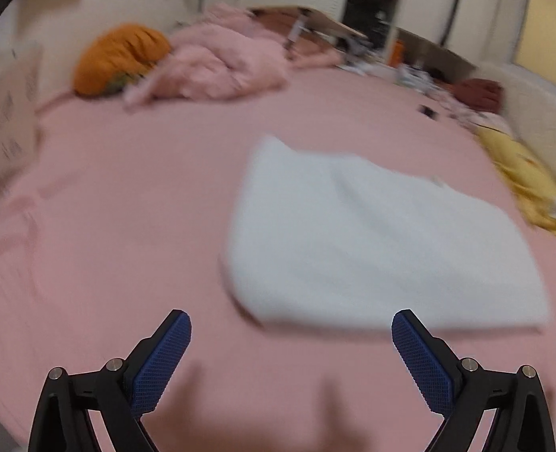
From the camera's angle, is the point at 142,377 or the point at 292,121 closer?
the point at 142,377

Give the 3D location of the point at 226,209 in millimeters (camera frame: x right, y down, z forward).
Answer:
(-60, -20, 281)

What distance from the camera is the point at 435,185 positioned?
15.19 inches

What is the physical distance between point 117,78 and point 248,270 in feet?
2.238

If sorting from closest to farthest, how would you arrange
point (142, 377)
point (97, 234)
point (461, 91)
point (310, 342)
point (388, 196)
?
1. point (142, 377)
2. point (310, 342)
3. point (97, 234)
4. point (388, 196)
5. point (461, 91)

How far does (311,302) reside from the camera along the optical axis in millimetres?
203

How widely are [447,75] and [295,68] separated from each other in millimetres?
1357

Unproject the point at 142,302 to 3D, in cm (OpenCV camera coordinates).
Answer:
(-12.2, 6.6, 18.7)

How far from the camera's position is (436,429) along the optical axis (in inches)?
5.04

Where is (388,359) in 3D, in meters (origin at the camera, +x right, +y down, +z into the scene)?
(0.098, 0.118, 0.180)

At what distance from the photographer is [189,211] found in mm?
272

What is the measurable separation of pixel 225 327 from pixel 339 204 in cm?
19.5

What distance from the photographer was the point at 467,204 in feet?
1.168

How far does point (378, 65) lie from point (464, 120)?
0.681 metres

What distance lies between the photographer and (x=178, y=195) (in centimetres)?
28.9

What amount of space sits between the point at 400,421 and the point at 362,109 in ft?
2.365

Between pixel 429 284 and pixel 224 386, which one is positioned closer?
pixel 224 386

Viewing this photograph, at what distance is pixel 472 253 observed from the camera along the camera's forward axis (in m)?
0.275

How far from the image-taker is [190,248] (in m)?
0.237

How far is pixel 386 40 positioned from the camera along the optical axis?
3.713 feet

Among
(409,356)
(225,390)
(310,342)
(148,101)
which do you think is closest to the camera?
(409,356)

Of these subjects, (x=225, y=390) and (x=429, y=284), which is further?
(x=429, y=284)

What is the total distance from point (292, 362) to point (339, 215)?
174 millimetres
